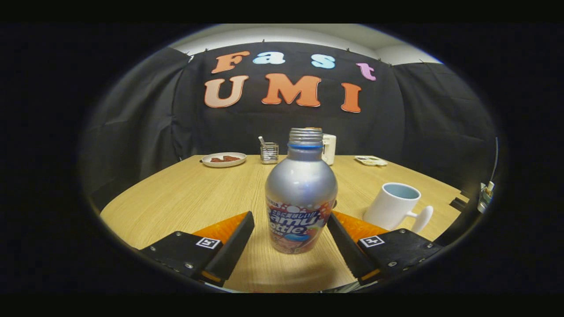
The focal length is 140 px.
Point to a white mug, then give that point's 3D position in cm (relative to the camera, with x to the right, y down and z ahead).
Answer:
(393, 205), at (13.5, 5.9, 13.5)

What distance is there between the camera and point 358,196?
283 mm

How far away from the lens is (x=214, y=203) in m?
0.251

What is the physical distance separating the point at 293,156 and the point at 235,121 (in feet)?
2.311

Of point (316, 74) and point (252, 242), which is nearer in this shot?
point (252, 242)

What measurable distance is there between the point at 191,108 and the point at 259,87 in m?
0.436

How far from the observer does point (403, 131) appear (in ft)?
2.296

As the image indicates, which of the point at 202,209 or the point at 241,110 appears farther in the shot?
the point at 241,110

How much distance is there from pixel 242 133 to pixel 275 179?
69.0 centimetres

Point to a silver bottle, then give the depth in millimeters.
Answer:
[301, 193], 98 millimeters

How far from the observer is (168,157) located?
0.685 metres

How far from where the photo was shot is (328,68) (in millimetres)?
594

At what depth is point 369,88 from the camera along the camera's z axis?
2.039 ft

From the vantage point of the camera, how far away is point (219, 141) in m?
0.742

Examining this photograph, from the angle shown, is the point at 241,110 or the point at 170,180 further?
the point at 241,110

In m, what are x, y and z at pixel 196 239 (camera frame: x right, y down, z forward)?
(-0.057, 0.056, 0.068)

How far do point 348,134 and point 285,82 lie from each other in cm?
45.7

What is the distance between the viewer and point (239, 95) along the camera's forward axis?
65.6cm

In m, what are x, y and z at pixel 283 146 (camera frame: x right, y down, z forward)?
(-0.008, -0.107, 0.757)
